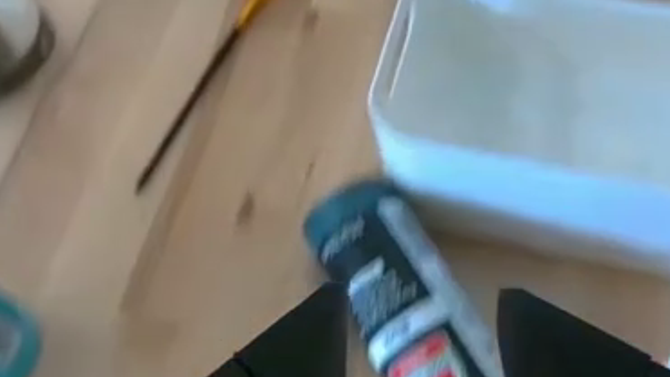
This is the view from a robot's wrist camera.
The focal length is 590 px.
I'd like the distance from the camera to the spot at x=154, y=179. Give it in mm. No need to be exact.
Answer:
333 mm
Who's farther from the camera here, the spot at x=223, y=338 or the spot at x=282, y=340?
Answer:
the spot at x=223, y=338
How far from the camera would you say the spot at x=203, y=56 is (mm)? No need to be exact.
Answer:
378 mm
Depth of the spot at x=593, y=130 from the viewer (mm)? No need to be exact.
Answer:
323 mm
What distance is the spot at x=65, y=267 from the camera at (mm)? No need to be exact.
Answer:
309 mm
